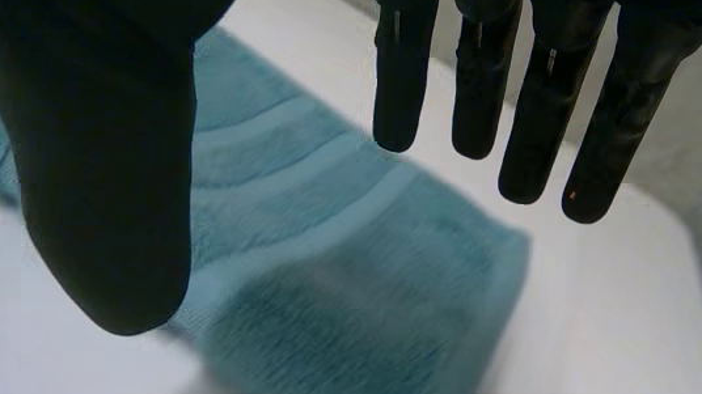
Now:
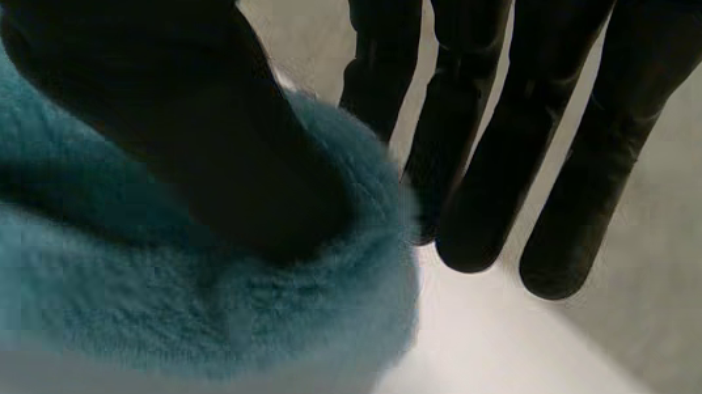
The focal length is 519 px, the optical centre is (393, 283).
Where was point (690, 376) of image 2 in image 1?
[661, 154]
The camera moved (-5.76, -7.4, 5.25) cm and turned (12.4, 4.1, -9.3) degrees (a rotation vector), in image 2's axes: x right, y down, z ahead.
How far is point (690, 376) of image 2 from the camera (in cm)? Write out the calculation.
Same point in image 1: (661, 154)
Lens distortion: small
Without the rotation = (661, 154) rotated by (-12.4, -4.1, 9.3) degrees = (618, 310)
Parallax in x = 618 - 690 = -72 px
Pixels from centre = 618 - 393 = 225 px
Depth = (focal length * move right - pixels from centre * move ahead) / parallax = (519 * (-5.76) - 225 * 5.25) / (-72) = (-2989.44 - 1181.25) / (-72) = -4170.69 / (-72) = 57.9 cm
